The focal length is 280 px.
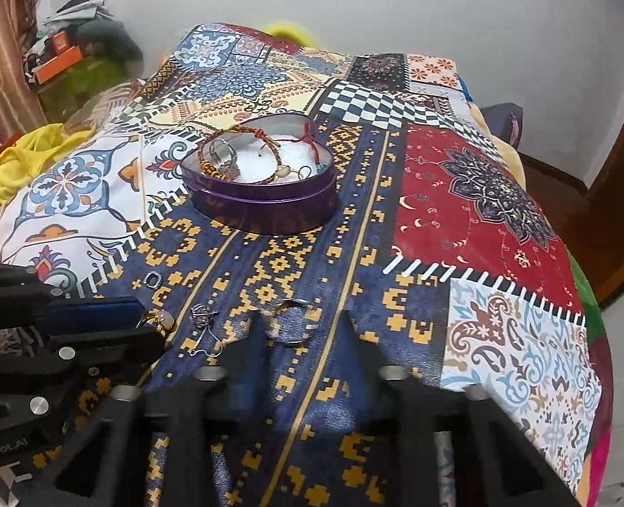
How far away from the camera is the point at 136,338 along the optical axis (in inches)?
3.91

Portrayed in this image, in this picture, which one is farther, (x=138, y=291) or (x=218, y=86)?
(x=218, y=86)

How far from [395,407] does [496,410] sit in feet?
0.103

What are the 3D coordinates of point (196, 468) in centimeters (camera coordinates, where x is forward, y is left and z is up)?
(4.3, 2.3, -4.5)

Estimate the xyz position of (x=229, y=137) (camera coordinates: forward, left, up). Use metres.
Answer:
(0.188, 0.060, 0.085)

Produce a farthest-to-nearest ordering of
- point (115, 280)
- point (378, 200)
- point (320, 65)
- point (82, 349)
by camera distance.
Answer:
1. point (320, 65)
2. point (378, 200)
3. point (115, 280)
4. point (82, 349)

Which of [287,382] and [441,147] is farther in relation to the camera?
[441,147]

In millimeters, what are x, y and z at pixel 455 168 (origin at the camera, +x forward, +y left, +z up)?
(197, -115, 67)

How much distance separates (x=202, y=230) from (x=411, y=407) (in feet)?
0.498

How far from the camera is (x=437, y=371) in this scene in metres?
0.103

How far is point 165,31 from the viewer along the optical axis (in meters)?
1.037

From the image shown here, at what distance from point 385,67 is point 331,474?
0.712 meters

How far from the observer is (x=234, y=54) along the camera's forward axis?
0.475m

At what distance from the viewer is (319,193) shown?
15.0 cm

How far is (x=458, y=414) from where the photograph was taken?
0.207ft

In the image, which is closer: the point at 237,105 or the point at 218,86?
the point at 237,105

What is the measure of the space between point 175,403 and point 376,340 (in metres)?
0.084

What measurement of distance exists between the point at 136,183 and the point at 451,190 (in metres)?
0.244

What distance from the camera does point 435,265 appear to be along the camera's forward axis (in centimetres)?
14.0

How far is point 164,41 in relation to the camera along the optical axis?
3.577 ft

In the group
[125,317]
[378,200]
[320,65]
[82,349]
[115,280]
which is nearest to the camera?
[82,349]

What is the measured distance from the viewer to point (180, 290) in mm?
137

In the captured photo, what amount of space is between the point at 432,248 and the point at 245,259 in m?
0.103
